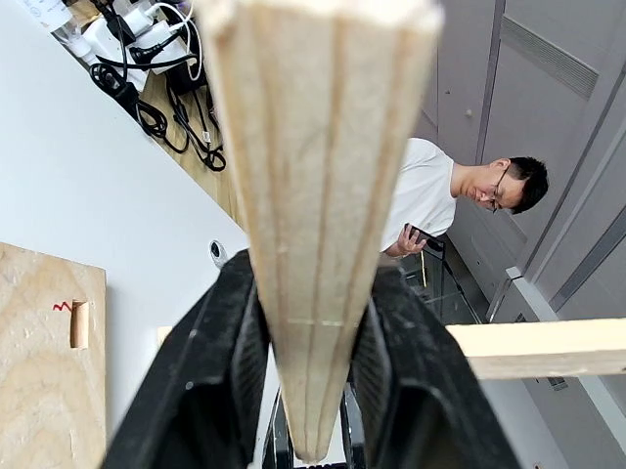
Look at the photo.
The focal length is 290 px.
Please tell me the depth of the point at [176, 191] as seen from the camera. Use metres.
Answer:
0.478 metres.
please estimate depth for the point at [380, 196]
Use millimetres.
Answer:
Close to 49 millimetres.
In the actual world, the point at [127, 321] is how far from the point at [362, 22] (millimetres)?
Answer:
I get 345 millimetres.
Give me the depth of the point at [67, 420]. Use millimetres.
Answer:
Looks like 196 millimetres.
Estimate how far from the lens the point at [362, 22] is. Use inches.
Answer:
Approximately 1.4 inches.
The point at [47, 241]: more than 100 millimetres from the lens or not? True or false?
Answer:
true
